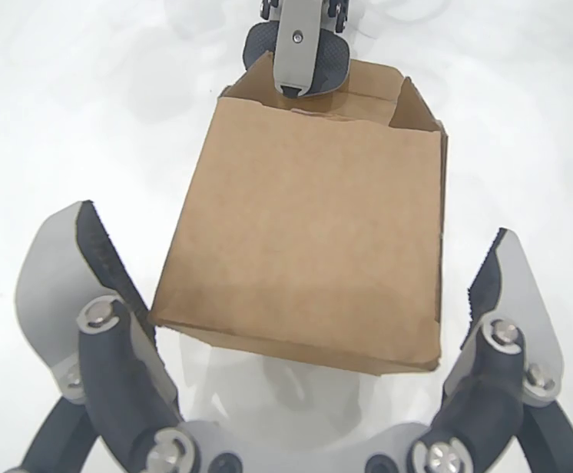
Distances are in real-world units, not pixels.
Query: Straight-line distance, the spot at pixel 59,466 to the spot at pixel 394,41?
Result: approx. 28 cm
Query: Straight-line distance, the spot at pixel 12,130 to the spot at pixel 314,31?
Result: approx. 19 cm
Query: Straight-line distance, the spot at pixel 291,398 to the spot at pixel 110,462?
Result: approx. 8 cm
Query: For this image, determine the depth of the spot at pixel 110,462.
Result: approx. 16 cm
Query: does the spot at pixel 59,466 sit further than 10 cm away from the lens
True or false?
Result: false
